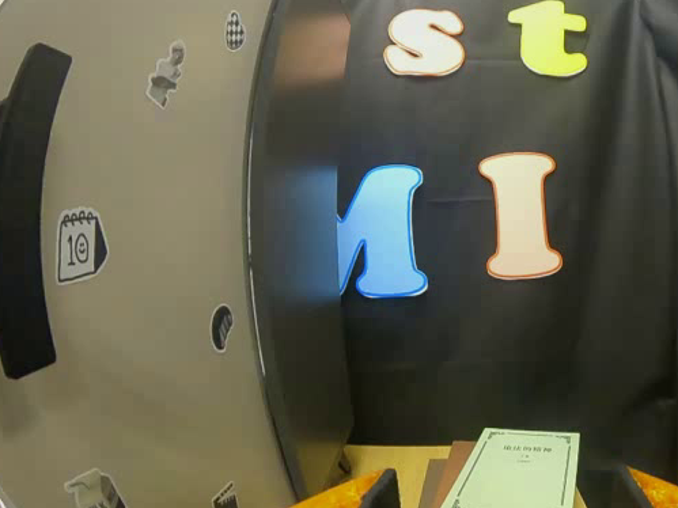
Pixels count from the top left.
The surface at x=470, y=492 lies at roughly 46.3cm from the camera.
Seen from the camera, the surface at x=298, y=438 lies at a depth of 44.9cm.
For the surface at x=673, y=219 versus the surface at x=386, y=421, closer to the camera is the surface at x=673, y=219.
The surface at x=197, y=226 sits 34.7cm from the camera.
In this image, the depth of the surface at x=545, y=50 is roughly 81.6cm.
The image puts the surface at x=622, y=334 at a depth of 70.3cm.
